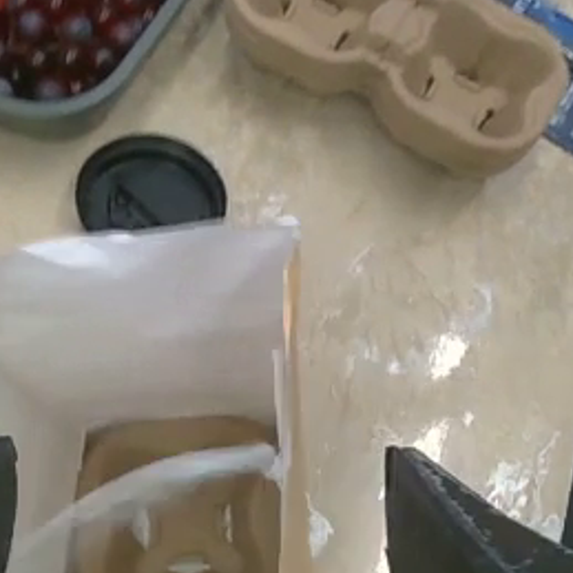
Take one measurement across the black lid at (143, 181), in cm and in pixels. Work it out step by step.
True size ≈ 8.8 cm
Endpoints: (75, 185), (219, 178)
Size in pixels = √((219 − 75)² + (185 − 178)²) = 144 px
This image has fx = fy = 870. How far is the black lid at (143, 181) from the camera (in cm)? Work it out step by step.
Distance from the camera = focal length × true size ÷ size in pixels = 870 × 8.8 ÷ 144 = 53.2 cm
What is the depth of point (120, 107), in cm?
57.1
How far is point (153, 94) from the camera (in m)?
0.578
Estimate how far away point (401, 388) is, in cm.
52.9
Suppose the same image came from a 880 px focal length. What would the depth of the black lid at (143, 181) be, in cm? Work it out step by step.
Distance from the camera = focal length × true size ÷ size in pixels = 880 × 8.8 ÷ 144 = 53.8 cm
